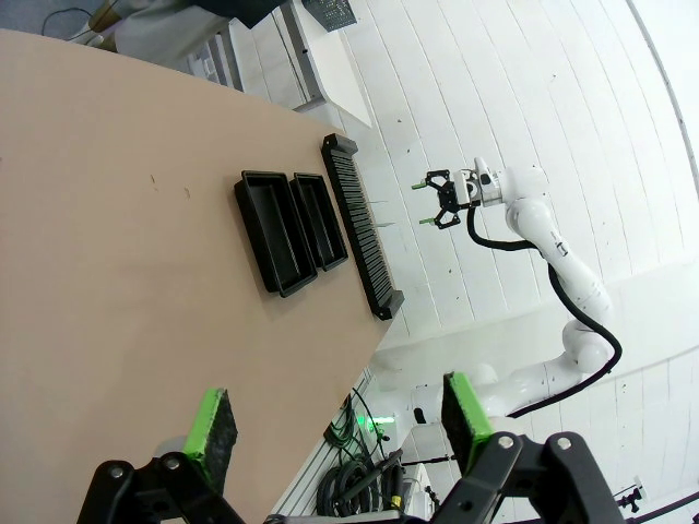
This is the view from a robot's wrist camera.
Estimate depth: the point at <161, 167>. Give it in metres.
0.42
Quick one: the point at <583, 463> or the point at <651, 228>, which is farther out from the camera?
point at <651, 228>
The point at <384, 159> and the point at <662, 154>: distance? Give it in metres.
1.60
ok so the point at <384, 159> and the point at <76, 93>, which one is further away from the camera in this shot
point at <384, 159>
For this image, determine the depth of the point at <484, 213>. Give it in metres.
2.01
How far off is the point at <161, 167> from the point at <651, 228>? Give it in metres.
2.26
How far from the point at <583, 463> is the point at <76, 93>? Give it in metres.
0.47
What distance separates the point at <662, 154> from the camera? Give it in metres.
1.62
